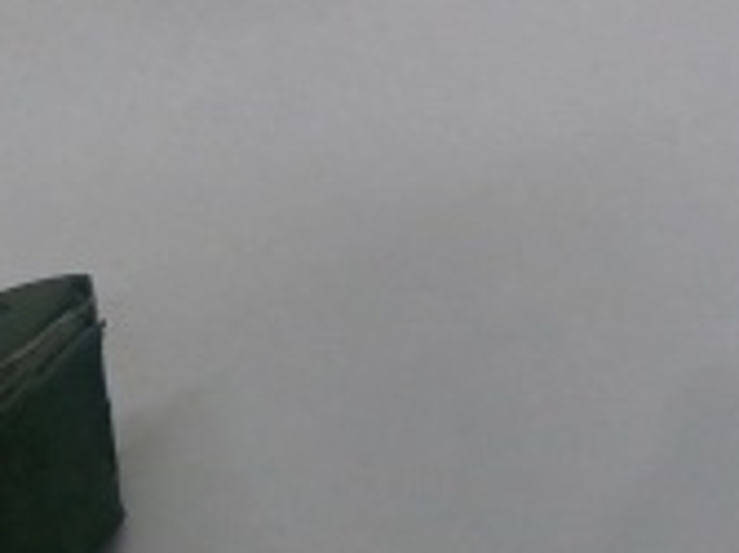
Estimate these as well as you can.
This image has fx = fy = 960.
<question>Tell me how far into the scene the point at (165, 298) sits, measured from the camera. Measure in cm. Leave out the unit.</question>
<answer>11.9</answer>
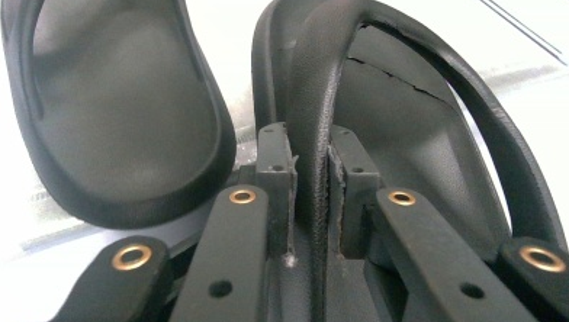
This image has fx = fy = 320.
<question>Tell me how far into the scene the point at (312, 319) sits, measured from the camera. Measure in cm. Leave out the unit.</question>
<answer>8.9</answer>
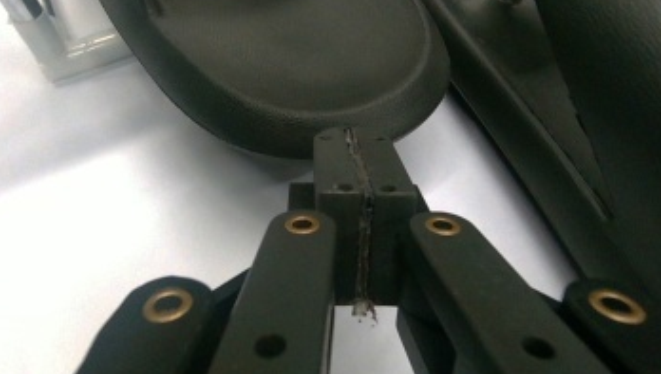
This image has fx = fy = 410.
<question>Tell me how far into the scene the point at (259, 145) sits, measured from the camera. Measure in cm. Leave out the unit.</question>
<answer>10.1</answer>
